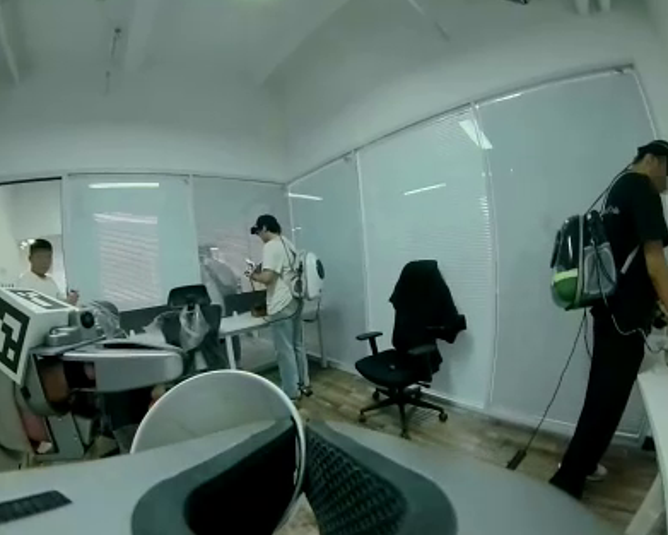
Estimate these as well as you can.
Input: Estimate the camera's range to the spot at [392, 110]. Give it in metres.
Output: It's about 2.126 m away.
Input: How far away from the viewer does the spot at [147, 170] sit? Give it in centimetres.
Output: Maybe 212.7 cm.
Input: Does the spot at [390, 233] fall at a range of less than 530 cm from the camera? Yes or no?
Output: yes
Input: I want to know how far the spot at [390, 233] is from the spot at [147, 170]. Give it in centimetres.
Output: Approximately 241.3 cm.
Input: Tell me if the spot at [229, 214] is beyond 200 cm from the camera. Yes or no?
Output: yes
